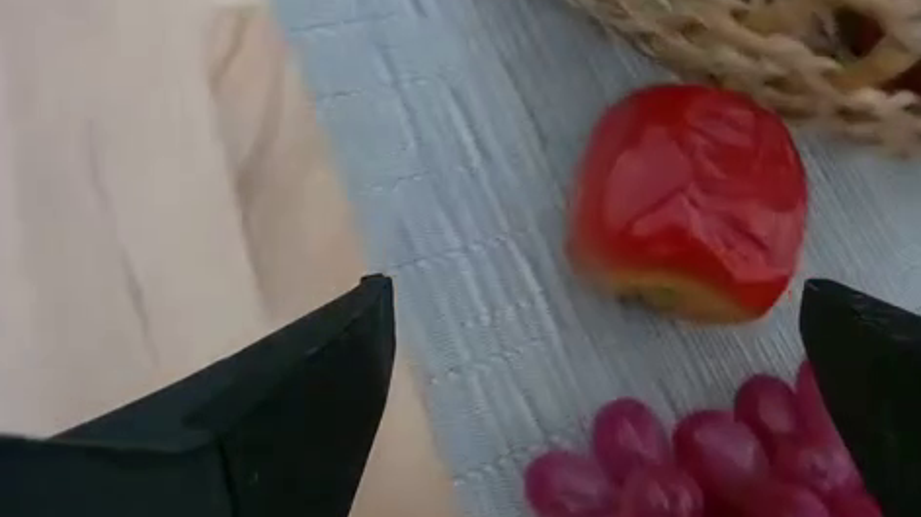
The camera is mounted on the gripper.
Question: More than 7.8 centimetres wide: is that true of the red apple at (691, 182)? True or false?
Answer: False.

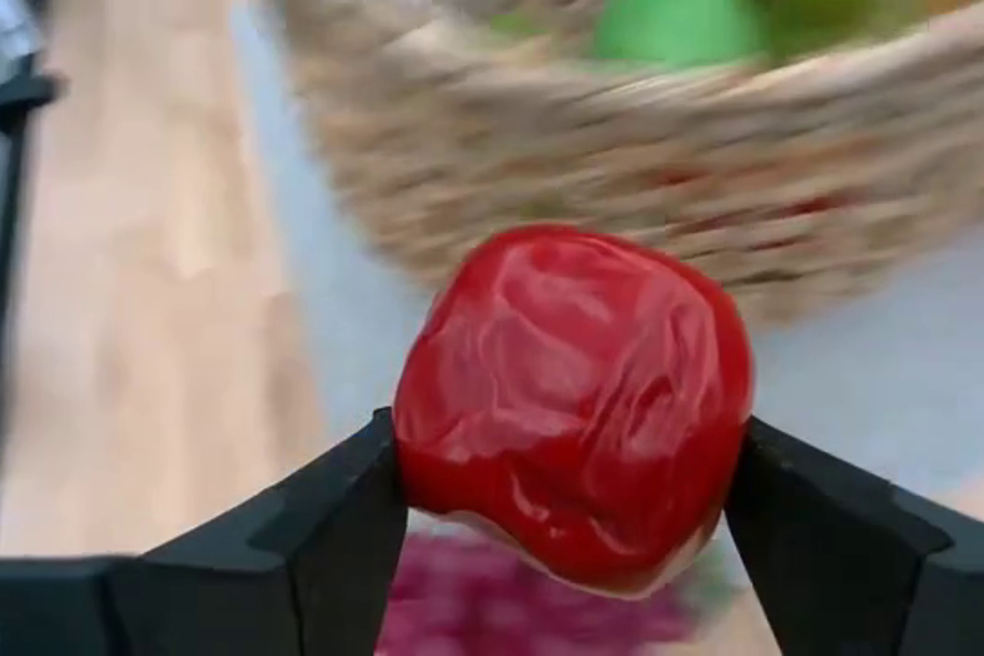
Question: More than 2 centimetres wide: is that true of the red tomato-like fruit at (578, 381)? True or false?
Answer: True.

